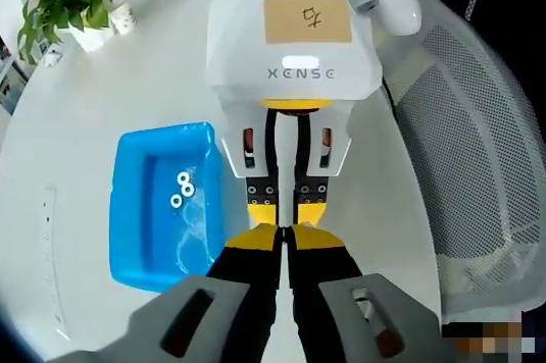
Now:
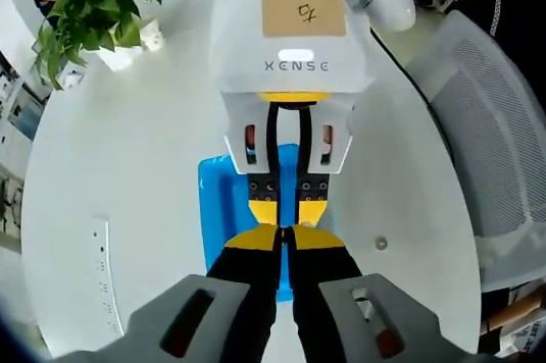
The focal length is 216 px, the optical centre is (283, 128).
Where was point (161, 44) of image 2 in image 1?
[130, 27]
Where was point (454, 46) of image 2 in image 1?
[426, 34]
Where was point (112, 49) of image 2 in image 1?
[82, 29]
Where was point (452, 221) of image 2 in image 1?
[409, 238]
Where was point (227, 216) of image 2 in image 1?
[145, 197]
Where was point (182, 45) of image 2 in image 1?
[152, 30]
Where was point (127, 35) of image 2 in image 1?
[96, 16]
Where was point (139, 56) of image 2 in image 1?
[110, 38]
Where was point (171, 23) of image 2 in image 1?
[144, 9]
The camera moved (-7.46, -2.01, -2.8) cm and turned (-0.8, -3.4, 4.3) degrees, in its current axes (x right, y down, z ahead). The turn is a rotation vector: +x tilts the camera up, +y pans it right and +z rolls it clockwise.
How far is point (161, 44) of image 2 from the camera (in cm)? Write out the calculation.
Match in image 1: (130, 27)
Lens distortion: too large to triangulate
Depth ≈ 45.3 cm
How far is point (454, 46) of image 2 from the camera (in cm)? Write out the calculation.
Match in image 1: (426, 34)
Lens distortion: too large to triangulate
Depth ≈ 25.9 cm
